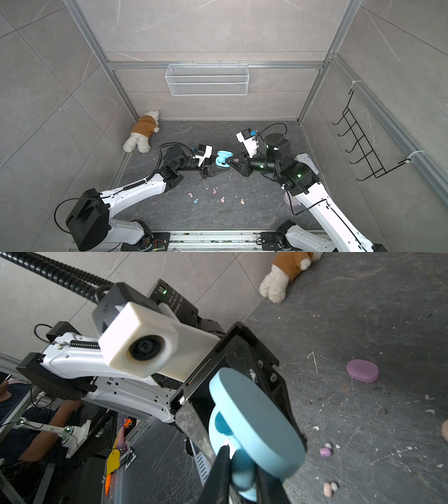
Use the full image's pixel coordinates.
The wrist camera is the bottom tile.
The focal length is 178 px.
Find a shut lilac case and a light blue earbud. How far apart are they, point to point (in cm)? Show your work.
Shut lilac case: pixel (362, 370), depth ≈ 38.6 cm
Light blue earbud: pixel (242, 467), depth ≈ 7.8 cm
Difference across the image ≈ 25.6 cm
Depth difference = 38.6 − 7.8 = 30.8 cm
Total distance = √(difference across the image² + depth difference²) = √(25.6² + 30.8²) = 40.0 cm
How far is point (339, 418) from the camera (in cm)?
38.7
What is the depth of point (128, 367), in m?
0.103
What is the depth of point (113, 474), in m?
0.743
